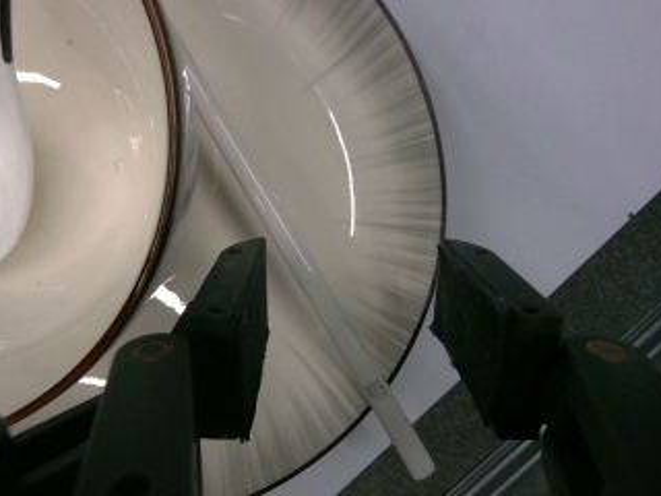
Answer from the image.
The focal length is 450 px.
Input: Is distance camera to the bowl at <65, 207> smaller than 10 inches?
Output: Yep.
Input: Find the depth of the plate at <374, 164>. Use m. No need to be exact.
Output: Around 0.14 meters.
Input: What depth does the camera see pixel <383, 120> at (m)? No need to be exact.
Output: Around 0.13 meters.
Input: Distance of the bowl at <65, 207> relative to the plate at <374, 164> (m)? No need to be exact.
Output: Around 0.09 meters.
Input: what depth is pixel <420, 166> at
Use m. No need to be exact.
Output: Around 0.13 meters.
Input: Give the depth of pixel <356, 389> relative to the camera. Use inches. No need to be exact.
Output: Around 6 inches.
